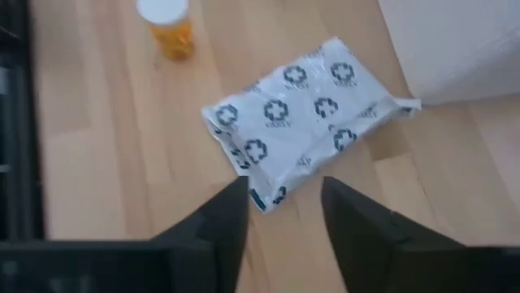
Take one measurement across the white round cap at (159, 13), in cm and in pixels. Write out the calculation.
Actual span ≈ 4.3 cm
Opposite edges: (139, 13), (188, 13)
Apparent span = 188 − 139 = 49 px
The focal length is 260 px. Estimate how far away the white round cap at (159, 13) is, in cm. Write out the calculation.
Depth = focal length × actual span / apparent span = 260 × 4.3 / 49 = 22.8 cm
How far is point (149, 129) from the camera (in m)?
0.274
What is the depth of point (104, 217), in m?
0.249
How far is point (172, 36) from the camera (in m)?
0.255
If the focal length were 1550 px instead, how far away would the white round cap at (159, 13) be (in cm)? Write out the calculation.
Depth = focal length × actual span / apparent span = 1550 × 4.3 / 49 = 136.0 cm
